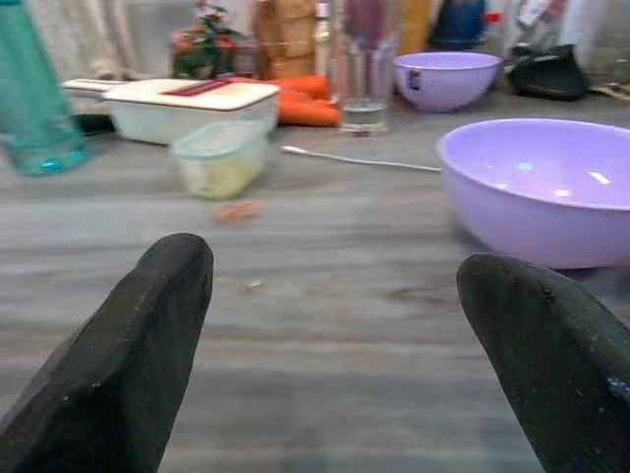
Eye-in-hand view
(1) Next: the point at (451, 45) or the point at (376, 390), which is closer to the camera?
Solution: point at (376, 390)
(2) Find the distance between the point at (342, 29) and the camera. (in cm)
Solution: 42.1
(3) Determine whether the point at (286, 312) or the point at (568, 208) is closer to the camera.
Solution: point at (568, 208)
(4) In this image, is the point at (472, 226) over 40 centimeters away from the camera? (yes/no)
Solution: No
(5) Depth of the point at (534, 391) from the viewer in cm?
Solution: 7.5
